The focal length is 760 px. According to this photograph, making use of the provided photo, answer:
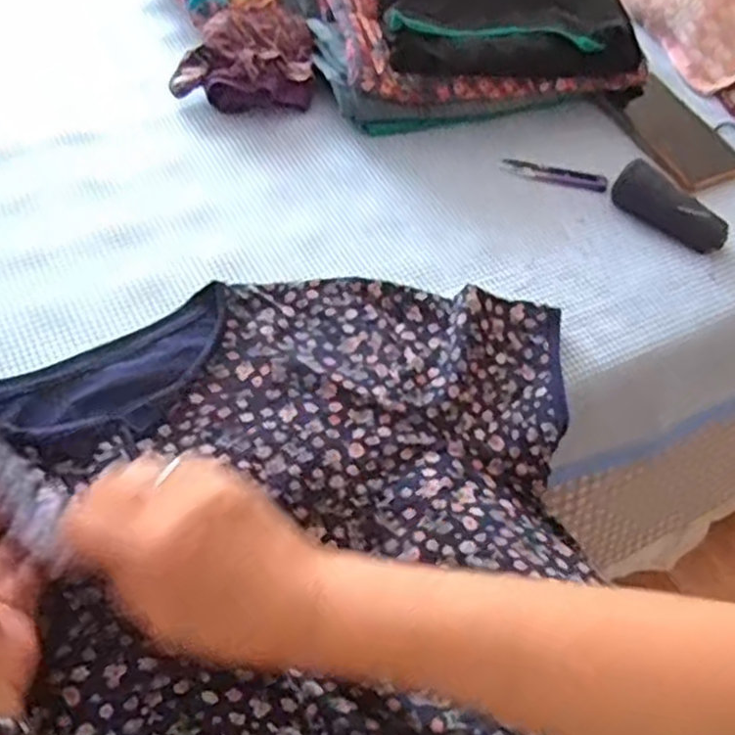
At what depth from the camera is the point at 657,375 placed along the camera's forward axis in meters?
0.629

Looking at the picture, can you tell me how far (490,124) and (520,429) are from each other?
1.189ft

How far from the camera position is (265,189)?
0.690 metres

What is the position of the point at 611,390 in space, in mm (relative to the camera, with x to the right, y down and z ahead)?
(201, 19, 612)

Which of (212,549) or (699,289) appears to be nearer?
(212,549)

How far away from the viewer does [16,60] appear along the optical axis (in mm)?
803

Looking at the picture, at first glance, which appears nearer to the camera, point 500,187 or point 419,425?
point 419,425

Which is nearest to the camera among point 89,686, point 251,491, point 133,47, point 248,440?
point 251,491

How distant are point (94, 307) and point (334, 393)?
0.643 ft

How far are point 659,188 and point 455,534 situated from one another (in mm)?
392

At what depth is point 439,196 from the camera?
700 mm

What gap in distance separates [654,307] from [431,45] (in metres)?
0.309

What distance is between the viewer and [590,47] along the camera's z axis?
2.374 ft

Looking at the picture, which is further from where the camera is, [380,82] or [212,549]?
[380,82]

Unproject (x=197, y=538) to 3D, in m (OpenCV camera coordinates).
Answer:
(-0.073, 0.074, 0.326)

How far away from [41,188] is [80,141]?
2.75 inches

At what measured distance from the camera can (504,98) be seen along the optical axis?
2.413 ft

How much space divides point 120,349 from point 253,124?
0.288m

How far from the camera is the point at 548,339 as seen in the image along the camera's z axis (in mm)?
578

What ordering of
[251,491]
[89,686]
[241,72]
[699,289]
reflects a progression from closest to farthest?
[251,491], [89,686], [699,289], [241,72]

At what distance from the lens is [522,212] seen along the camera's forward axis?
68.6cm

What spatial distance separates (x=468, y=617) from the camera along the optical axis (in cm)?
33.1

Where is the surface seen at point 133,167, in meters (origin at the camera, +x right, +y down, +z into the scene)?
(-0.201, -0.172, 0.675)
